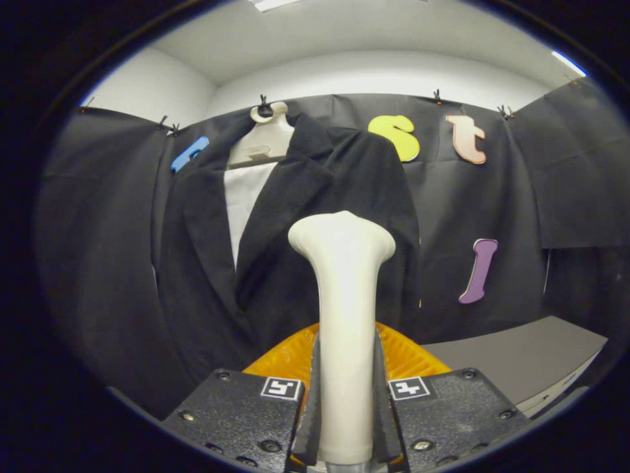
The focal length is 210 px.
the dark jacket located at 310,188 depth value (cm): 24.4
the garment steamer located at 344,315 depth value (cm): 11.0
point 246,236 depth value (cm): 23.3
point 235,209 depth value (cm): 27.4
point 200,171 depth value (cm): 26.6
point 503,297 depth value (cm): 57.0
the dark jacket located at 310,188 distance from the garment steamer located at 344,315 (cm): 17.8
